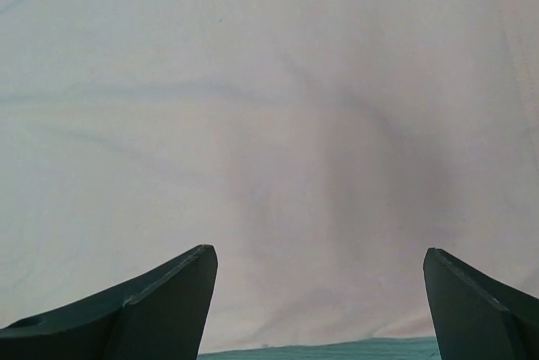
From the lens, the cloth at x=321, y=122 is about 26.8 cm away.
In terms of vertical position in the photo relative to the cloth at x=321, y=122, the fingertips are further down.
